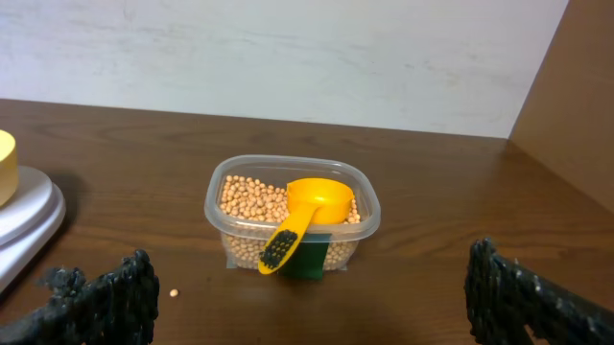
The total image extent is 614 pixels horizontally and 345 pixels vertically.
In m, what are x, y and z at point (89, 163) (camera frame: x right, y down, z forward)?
(-0.290, -0.010, 0.418)

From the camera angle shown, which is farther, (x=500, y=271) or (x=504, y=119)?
(x=504, y=119)

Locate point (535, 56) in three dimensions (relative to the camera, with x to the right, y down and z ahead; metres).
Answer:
(0.452, -0.224, 0.600)

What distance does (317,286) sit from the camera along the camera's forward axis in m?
0.294

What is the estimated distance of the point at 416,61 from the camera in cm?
58.2

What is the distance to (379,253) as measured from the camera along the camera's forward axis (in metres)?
0.339

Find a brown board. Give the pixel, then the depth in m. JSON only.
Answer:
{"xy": [566, 105], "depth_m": 0.560}

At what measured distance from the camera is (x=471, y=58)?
0.590m

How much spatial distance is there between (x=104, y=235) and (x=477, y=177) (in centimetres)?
53.3

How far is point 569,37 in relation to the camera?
1.840ft

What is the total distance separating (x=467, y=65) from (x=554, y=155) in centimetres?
23.4

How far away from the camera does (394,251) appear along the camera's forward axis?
34.5 centimetres

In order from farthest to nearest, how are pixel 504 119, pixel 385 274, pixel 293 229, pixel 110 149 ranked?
pixel 504 119 → pixel 110 149 → pixel 385 274 → pixel 293 229

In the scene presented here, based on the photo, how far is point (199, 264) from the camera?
0.977ft

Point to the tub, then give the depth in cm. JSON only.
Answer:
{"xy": [251, 236], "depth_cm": 24.6}

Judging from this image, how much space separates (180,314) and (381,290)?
18.0 centimetres

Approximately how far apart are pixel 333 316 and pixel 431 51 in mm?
510

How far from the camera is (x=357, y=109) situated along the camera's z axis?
2.032ft

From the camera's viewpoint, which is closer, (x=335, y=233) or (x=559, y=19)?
(x=335, y=233)
